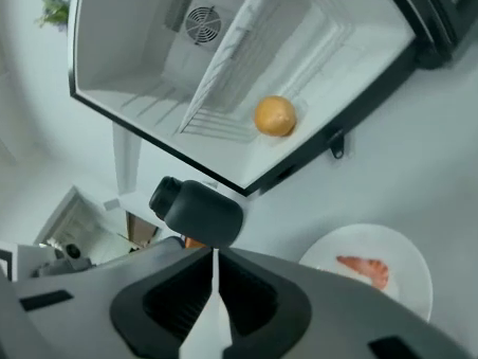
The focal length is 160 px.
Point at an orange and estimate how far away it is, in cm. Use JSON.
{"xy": [274, 115], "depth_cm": 23.4}
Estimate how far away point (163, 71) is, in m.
0.393
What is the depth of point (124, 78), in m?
0.325
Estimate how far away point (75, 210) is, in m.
3.366
